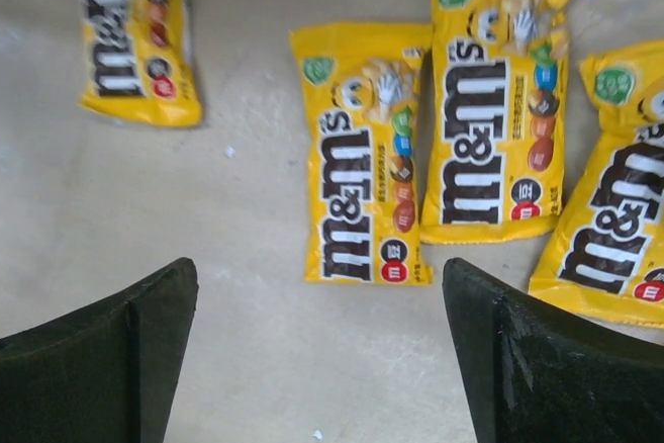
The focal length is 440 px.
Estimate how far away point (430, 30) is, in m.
0.192
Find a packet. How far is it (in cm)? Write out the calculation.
Location: (359, 59)
Endpoints: (361, 23), (362, 282)
Size in the image = √((362 - 361)² + (282 - 23)²) = 259 px
Real size ≈ 12.0 cm
Distance = focal length · real size / size in the image = 440 · 12.0 / 259 = 20.4 cm
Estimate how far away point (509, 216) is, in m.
0.197
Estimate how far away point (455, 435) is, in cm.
23.0
